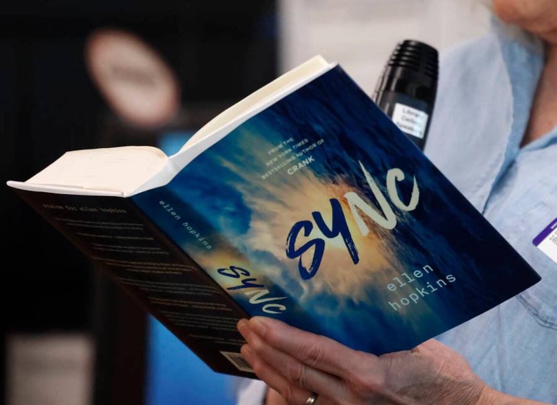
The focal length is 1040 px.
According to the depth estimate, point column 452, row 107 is 104.9 cm from the camera.
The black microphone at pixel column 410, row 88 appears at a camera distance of 87.1 cm.
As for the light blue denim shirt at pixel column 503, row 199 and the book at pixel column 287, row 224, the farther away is the light blue denim shirt.
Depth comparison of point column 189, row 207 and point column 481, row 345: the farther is point column 481, row 345.
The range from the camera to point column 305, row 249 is 75.1 cm.
